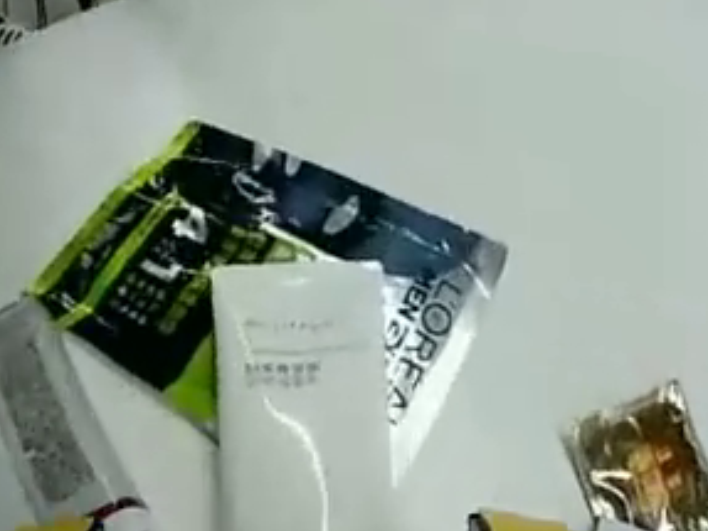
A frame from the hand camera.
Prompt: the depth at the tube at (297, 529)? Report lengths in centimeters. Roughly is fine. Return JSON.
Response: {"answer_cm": 12}

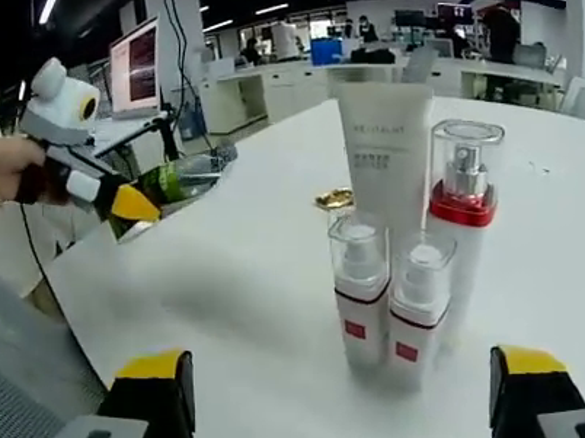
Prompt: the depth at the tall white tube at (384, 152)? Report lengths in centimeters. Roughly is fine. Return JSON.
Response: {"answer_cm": 17}

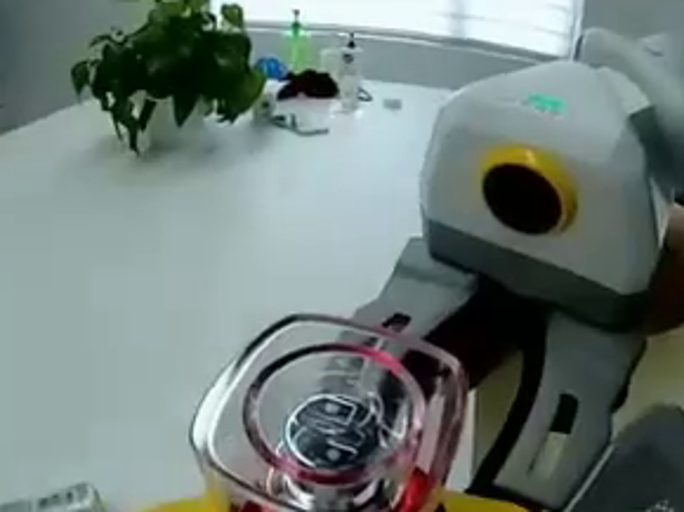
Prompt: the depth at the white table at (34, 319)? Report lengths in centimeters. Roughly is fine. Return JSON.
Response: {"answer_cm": 46}

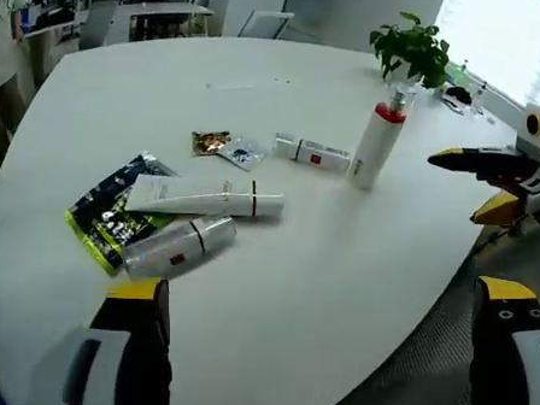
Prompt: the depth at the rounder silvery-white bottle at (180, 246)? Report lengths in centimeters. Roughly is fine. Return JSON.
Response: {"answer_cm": 23}

